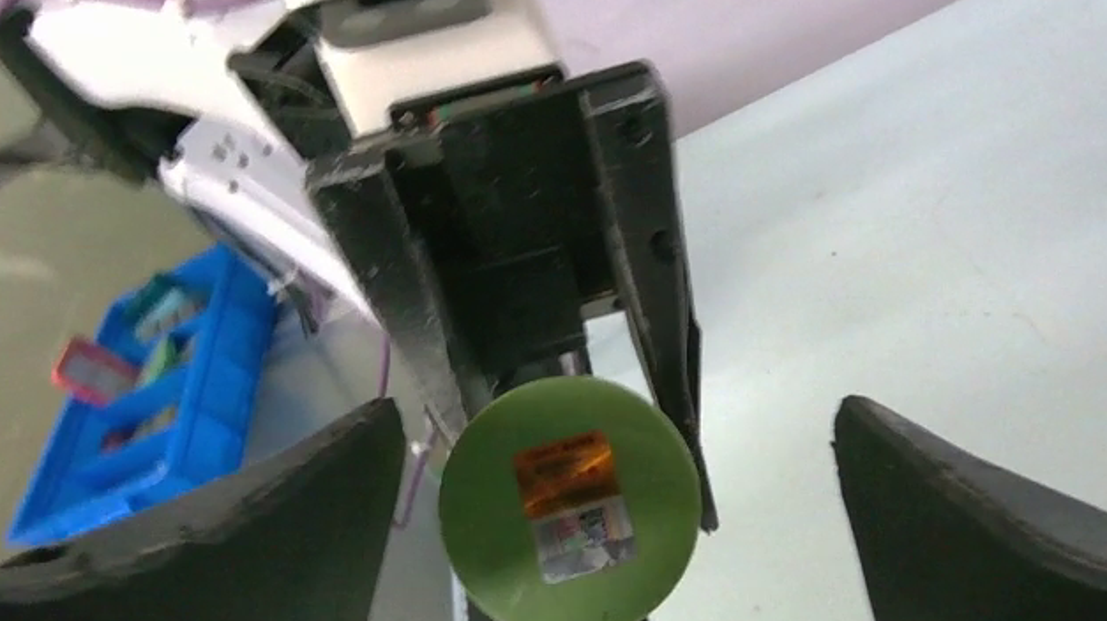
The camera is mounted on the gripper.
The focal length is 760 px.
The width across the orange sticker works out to 13 mm.
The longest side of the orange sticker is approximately 18 mm.
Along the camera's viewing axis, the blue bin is 782 mm out.
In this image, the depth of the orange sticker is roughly 140 mm.
